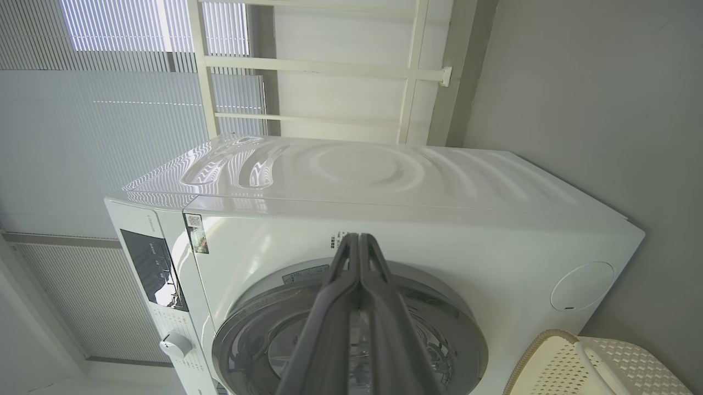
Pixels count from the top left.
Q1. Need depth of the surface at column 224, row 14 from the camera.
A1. 103.6 cm

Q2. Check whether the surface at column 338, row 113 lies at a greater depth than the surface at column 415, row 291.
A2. yep

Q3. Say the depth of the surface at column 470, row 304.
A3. 45.8 cm

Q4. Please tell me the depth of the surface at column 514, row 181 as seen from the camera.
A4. 55.3 cm

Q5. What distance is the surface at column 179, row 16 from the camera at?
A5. 107.4 cm

